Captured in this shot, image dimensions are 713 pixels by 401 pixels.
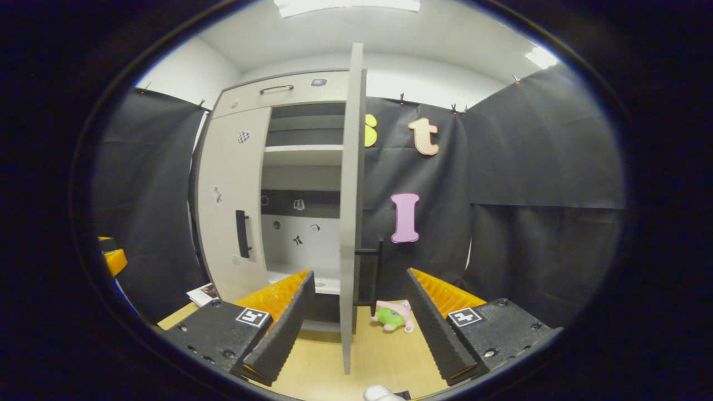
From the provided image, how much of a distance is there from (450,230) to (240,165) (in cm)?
35.3

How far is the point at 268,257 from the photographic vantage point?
243mm

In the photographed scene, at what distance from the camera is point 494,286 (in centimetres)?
22.4

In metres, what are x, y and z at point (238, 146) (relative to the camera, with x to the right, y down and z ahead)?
(-0.112, -0.062, 0.132)

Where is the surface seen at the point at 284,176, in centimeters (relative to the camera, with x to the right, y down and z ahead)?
(-9.7, -4.3, 22.1)

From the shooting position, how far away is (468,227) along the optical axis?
0.306m

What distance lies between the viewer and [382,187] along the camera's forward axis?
1.046ft

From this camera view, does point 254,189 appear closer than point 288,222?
Yes

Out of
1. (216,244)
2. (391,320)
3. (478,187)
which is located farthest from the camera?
(478,187)

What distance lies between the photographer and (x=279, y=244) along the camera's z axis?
0.807 feet

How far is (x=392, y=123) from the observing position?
32.8 centimetres

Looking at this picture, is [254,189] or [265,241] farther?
[265,241]

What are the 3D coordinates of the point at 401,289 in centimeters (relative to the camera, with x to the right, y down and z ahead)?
(8.9, 19.7, 31.8)

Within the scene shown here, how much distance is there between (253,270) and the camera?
0.455 feet

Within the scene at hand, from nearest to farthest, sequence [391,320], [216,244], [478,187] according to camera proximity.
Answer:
[216,244] < [391,320] < [478,187]

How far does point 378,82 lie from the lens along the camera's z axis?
1.119 ft

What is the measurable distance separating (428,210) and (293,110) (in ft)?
0.946

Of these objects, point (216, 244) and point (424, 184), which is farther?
point (424, 184)

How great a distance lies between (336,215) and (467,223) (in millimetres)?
257

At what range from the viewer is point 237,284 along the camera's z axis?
0.138m

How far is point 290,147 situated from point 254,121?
0.052 metres

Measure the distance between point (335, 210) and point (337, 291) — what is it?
0.413ft

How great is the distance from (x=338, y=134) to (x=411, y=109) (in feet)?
0.760
